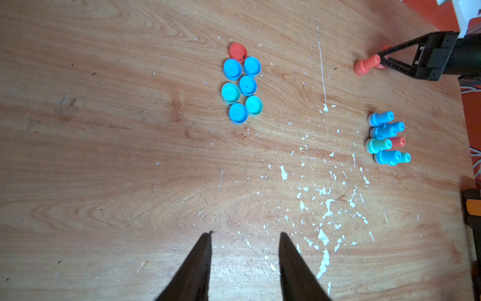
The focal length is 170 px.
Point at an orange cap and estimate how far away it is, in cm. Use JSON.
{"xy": [364, 65], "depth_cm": 32.4}
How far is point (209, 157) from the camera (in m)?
0.21
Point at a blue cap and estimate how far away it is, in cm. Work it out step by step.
Position in the image: (251, 64)
Edge pixels: (244, 62), (260, 71)
Span in the image = sqrt((260 - 244)^2 + (71 - 62)^2) = 18 px
Actual span ≈ 2.7 cm
Distance from the camera = focal length * actual span / span in the image = 170 * 2.7 / 18 = 25.5 cm
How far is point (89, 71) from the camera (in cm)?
17.9
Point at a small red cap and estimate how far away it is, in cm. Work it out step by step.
Position in the image: (238, 51)
Edge pixels: (229, 47), (246, 57)
Span in the image = sqrt((246 - 229)^2 + (57 - 47)^2) = 20 px
Actual span ≈ 2.8 cm
Distance from the camera = focal length * actual span / span in the image = 170 * 2.8 / 20 = 23.8 cm
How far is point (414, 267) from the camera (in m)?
0.32
